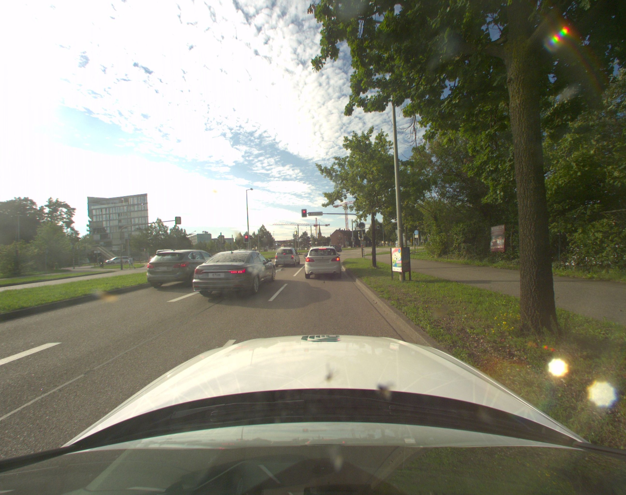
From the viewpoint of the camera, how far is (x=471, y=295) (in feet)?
18.6

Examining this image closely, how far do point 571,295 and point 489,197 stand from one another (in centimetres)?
906

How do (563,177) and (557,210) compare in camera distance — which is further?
(557,210)

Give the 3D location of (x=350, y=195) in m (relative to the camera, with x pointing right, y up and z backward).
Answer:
(1.44, 2.19, -10.22)

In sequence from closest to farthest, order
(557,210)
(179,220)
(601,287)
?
(601,287) → (557,210) → (179,220)

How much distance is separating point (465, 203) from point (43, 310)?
16.6 meters

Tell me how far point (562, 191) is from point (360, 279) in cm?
717

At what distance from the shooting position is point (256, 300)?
6.91m

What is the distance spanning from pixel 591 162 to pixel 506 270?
162 inches

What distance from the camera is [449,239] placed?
14.7 meters

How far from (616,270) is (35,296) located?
56.1ft

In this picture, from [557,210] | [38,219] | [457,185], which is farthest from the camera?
[38,219]

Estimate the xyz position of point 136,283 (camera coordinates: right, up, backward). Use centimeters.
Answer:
(-778, -157, -1004)

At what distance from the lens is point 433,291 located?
644cm

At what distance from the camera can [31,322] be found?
5.36 metres

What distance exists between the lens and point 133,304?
22.4 ft

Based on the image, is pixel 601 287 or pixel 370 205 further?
pixel 370 205

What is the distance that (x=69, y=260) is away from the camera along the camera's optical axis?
103 ft

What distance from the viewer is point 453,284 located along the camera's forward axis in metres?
7.18

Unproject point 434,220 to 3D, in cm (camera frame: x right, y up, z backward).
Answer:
(796, 173, -1591)

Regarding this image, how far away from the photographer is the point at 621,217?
695 cm

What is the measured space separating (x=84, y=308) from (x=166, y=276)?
2.96 m

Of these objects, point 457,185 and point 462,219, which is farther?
point 462,219
